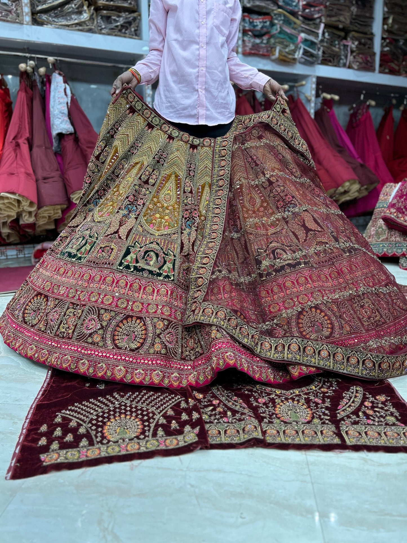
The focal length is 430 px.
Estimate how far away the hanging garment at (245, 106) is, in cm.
355.3
